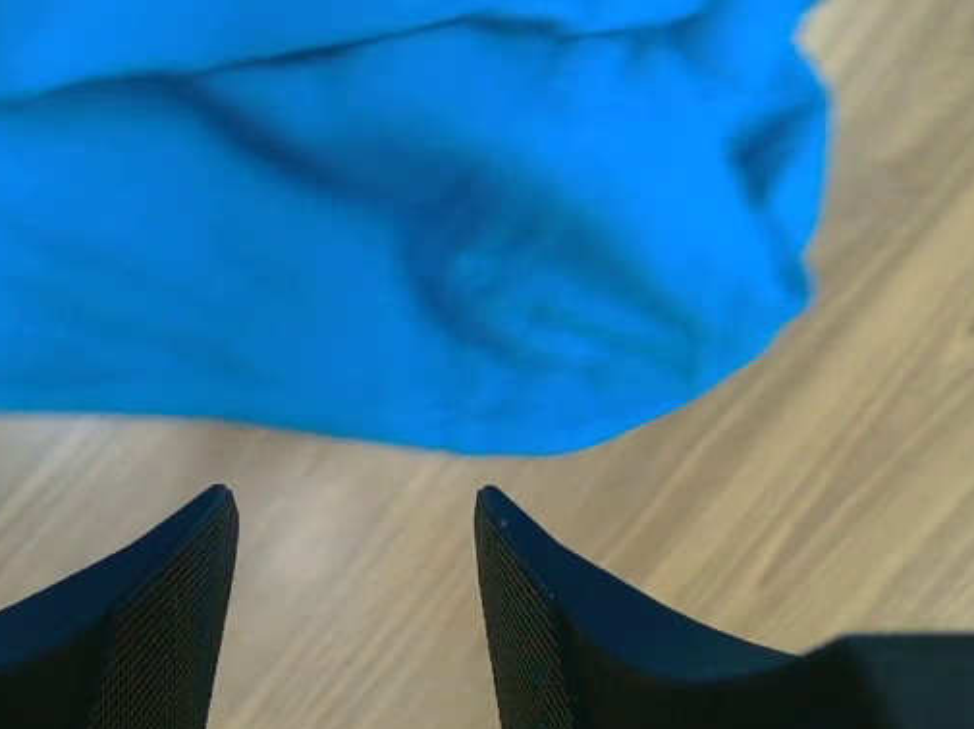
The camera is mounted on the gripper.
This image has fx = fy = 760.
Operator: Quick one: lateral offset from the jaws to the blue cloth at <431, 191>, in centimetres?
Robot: 1.7 cm to the right.
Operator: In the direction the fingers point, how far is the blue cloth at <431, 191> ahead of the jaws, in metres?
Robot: ~0.062 m.
